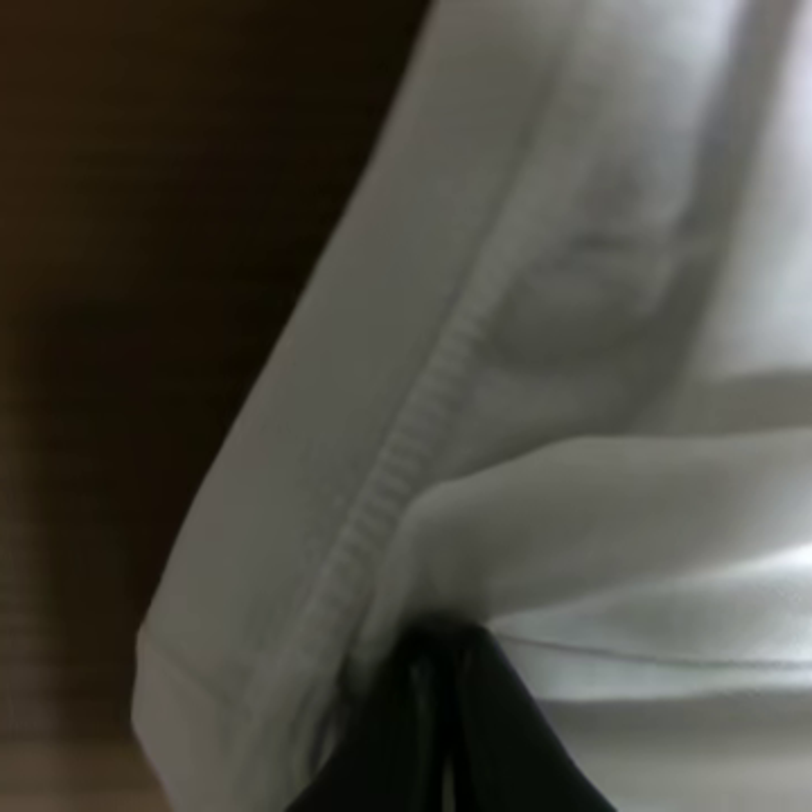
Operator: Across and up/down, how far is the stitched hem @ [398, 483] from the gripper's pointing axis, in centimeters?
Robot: 0.5 centimetres to the left, 2.3 centimetres up
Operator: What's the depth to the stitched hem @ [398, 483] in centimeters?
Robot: 9.2 centimetres
